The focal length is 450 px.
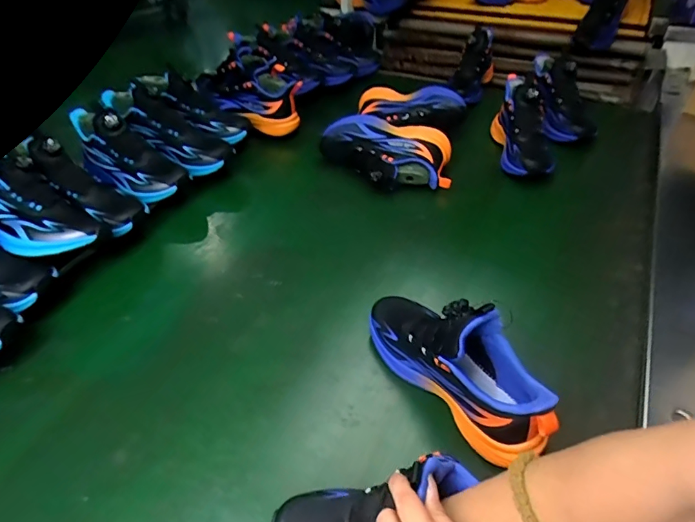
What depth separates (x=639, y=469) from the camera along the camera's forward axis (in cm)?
24.8

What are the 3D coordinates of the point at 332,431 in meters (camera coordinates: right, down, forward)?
(-0.018, 0.194, 0.513)

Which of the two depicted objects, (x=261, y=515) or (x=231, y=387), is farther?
(x=231, y=387)

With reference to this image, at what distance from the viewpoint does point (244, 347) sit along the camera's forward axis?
59.1 cm

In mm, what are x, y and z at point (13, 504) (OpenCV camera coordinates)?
(-345, 251, 465)

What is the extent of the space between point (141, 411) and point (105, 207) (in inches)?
14.94

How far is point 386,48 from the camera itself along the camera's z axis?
1591mm

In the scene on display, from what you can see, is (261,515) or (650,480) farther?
(261,515)

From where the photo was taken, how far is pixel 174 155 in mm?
870

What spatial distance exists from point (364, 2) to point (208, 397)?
142.2cm

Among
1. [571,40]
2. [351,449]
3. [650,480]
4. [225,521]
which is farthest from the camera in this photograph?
[571,40]

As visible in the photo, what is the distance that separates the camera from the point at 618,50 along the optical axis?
1.44 metres

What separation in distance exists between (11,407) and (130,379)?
0.15m

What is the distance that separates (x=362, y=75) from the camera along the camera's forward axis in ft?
4.16

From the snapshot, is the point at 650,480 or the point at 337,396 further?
the point at 337,396

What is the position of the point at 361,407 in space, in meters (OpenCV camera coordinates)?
(0.016, 0.171, 0.528)

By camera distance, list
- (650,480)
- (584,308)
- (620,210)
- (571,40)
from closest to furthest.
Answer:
(650,480), (584,308), (620,210), (571,40)

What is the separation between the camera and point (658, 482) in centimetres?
24.1

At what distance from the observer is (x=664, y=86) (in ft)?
3.97

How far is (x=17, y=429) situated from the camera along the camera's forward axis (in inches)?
21.12

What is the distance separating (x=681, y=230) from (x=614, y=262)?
0.68m

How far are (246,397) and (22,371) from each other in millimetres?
319

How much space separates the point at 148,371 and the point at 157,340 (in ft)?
0.16
